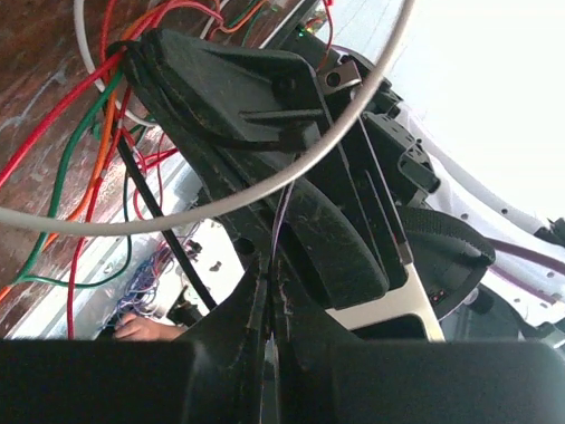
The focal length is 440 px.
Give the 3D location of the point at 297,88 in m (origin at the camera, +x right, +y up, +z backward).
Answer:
(0.006, 0.049, -0.175)

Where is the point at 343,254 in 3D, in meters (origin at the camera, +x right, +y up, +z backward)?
(0.023, -0.016, -0.164)

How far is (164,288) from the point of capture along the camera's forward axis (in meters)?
0.826

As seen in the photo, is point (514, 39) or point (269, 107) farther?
point (514, 39)

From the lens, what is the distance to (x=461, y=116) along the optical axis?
74.8 cm

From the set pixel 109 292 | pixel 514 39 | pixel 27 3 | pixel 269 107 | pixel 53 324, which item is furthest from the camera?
pixel 514 39

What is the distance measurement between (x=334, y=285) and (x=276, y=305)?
0.243 ft

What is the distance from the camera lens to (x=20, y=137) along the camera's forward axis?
0.111 meters

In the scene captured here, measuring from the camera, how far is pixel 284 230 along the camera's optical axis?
16.4 cm

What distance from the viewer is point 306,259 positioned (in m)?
0.170

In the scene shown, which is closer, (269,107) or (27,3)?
(27,3)

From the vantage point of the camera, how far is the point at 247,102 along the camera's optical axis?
0.486ft

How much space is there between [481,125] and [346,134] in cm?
64.5

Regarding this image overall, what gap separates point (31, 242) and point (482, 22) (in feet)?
2.225

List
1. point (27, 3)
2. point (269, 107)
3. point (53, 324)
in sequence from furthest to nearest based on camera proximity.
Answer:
point (53, 324), point (269, 107), point (27, 3)

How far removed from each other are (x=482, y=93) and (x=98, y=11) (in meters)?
0.719

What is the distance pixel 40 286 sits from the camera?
222 millimetres

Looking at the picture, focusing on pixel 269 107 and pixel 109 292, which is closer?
pixel 269 107

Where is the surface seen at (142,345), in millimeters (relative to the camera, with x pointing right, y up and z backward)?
(-11, -10, -34)

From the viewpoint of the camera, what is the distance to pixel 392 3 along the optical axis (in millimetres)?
677

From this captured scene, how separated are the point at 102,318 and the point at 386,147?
0.466 meters

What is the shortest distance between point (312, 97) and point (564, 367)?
0.152 m

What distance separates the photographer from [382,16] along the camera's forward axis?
69.6cm
